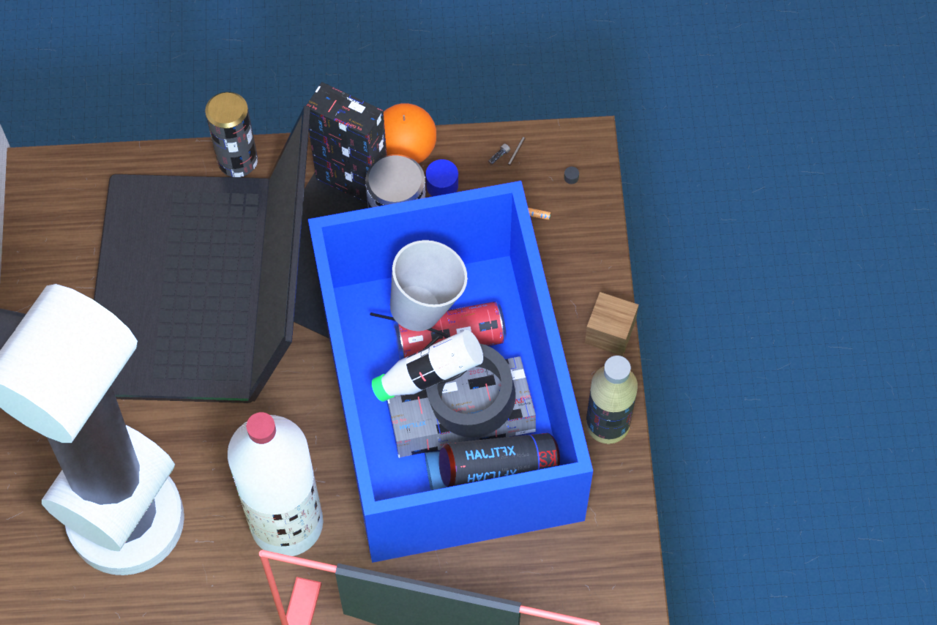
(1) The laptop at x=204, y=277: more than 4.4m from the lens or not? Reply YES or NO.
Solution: NO
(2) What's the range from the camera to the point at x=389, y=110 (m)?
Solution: The depth is 2.45m.
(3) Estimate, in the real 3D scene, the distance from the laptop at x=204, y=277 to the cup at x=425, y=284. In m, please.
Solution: Around 0.30m.
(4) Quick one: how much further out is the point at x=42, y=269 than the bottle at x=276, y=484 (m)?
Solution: My estimate is 0.38m.
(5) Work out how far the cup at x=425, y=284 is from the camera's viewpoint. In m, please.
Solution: Depth: 2.31m.
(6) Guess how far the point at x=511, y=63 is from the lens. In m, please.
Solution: Close to 3.48m.
